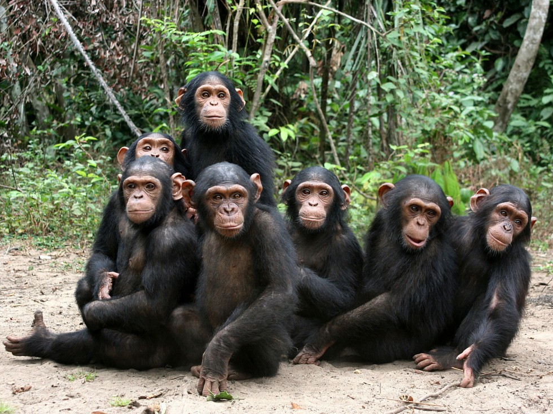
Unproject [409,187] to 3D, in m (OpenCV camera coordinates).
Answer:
(1.15, -0.16, 5.51)

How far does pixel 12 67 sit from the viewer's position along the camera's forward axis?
10555 mm

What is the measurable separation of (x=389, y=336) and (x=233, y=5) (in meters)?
6.05

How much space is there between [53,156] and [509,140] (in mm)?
8669

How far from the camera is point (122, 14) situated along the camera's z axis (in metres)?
10.5

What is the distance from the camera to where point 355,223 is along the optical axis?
30.7ft

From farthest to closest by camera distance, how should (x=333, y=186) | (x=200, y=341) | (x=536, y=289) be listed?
1. (x=536, y=289)
2. (x=333, y=186)
3. (x=200, y=341)

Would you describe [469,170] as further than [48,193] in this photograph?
Yes

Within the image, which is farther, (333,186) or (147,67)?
(147,67)

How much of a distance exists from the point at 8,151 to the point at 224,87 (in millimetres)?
5759

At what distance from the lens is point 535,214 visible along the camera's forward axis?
10703 mm

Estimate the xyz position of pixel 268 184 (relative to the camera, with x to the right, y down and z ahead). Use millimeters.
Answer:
(-73, -217, 6172)

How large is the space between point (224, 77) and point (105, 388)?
3323 millimetres

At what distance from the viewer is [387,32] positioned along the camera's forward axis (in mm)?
10066

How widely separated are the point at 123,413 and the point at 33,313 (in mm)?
2861

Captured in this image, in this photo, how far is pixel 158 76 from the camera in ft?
35.5

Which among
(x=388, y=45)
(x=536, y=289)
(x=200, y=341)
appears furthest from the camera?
(x=388, y=45)

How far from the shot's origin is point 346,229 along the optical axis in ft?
19.7

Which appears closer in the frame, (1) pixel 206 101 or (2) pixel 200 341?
(2) pixel 200 341

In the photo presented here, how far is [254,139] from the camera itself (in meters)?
6.39

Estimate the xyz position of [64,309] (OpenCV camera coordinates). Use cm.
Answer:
(-223, 108, 672)

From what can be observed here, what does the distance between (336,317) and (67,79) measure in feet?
28.6

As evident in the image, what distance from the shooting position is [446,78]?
12373mm
